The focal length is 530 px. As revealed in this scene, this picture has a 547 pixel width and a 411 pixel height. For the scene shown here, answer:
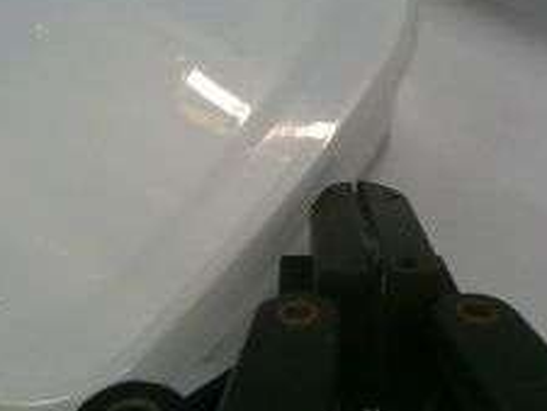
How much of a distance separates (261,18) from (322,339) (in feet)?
0.437

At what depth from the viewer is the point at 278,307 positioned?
74 mm

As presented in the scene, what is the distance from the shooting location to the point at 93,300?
16.1cm

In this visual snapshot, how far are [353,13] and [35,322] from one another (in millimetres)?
136

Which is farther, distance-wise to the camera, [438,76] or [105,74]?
[105,74]

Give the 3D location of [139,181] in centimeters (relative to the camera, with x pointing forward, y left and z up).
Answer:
(16.9, 4.1, 0.8)

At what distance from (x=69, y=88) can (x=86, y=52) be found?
1.4 centimetres

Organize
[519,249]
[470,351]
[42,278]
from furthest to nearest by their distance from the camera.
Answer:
1. [42,278]
2. [519,249]
3. [470,351]

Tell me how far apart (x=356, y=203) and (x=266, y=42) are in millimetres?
79

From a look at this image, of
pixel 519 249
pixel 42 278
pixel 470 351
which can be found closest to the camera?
pixel 470 351

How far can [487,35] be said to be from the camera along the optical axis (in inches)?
6.13

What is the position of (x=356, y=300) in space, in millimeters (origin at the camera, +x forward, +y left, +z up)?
(79, -12, -14)

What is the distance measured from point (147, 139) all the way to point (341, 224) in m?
0.096

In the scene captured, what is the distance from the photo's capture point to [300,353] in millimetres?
64

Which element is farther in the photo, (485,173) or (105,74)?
(105,74)

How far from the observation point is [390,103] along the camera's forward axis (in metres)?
0.156

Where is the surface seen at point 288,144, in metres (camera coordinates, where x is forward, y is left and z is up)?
(0.155, -0.005, 0.018)

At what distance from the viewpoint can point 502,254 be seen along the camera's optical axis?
5.42 inches

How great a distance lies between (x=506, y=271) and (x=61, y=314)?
0.420 ft

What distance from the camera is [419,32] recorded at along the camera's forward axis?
0.526 feet

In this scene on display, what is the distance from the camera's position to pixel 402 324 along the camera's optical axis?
7.7 centimetres

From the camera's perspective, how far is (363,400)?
0.080m
